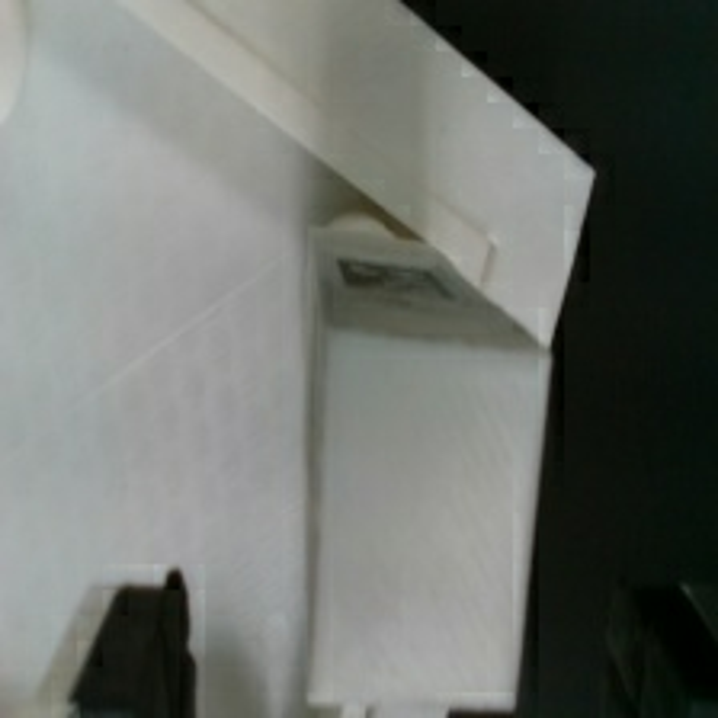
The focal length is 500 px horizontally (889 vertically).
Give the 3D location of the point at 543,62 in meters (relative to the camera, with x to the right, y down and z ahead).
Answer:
(0.054, -0.050, 0.154)

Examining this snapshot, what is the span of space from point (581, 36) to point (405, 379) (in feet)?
0.401

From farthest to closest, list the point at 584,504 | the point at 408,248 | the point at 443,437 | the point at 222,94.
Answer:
the point at 584,504
the point at 222,94
the point at 408,248
the point at 443,437

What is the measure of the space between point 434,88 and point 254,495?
88 mm

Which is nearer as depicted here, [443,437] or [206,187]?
[443,437]

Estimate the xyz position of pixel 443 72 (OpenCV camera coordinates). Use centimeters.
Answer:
(1.9, -3.9, 12.4)

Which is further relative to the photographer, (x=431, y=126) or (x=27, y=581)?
(x=27, y=581)

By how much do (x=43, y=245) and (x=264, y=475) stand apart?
7.2 centimetres

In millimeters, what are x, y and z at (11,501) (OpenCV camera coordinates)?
(-105, 25, 151)

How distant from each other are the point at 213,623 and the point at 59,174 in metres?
0.088

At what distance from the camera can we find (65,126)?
139 millimetres

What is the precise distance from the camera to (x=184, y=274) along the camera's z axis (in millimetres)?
148

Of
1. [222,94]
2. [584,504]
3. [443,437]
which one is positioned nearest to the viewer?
[443,437]

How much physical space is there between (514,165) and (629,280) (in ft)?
0.205

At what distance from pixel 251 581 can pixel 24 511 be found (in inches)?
2.69

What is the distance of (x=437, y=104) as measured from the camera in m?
0.125

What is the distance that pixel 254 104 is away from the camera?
0.121 m

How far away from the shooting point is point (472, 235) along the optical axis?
13.0cm

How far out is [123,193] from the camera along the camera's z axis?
14.3 centimetres

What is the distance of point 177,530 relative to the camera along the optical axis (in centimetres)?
15.8

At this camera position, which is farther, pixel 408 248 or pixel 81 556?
pixel 81 556

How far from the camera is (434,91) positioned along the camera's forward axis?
0.124 m

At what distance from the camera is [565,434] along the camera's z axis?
17.1 cm
